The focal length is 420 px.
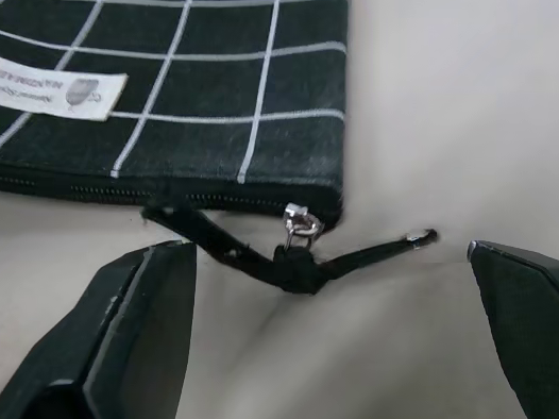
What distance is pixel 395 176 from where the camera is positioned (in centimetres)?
13.6

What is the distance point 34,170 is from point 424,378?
0.13 metres

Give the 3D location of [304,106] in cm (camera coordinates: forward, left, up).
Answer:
(14.1, -0.8, 3.5)

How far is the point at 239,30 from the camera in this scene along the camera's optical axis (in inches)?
6.64

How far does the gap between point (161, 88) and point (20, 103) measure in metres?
0.05

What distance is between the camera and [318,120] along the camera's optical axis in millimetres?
137

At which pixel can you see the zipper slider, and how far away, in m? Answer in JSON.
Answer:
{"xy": [299, 223], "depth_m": 0.123}

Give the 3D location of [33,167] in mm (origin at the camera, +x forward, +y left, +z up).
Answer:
(133, 78, 13)

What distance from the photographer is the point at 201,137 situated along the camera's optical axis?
137mm

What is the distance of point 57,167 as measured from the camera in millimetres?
132

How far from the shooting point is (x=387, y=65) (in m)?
0.17

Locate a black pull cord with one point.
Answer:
(303, 264)

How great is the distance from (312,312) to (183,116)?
7.8cm

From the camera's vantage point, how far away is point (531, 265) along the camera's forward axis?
0.250 feet

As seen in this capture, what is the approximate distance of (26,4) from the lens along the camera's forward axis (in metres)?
0.18

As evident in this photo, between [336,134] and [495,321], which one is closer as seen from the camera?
[495,321]

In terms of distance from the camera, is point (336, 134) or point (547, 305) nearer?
point (547, 305)
